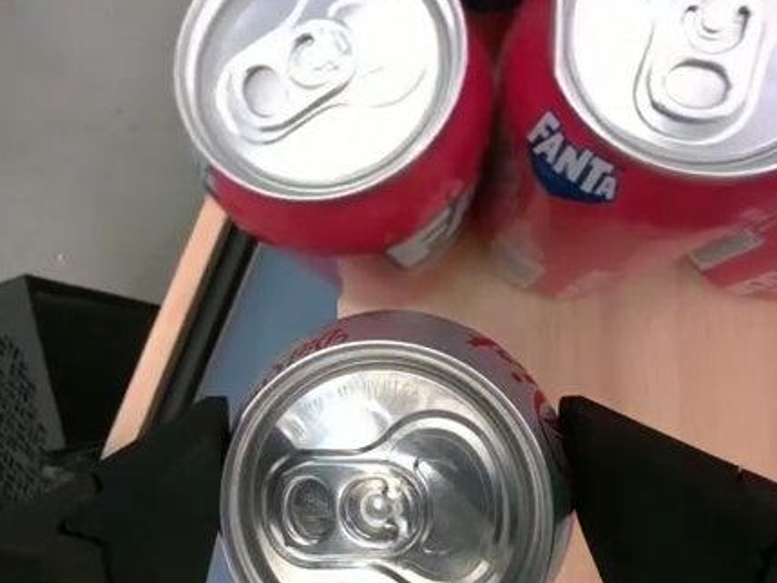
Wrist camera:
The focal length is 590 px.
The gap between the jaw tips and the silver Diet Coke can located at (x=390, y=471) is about 14 millimetres.
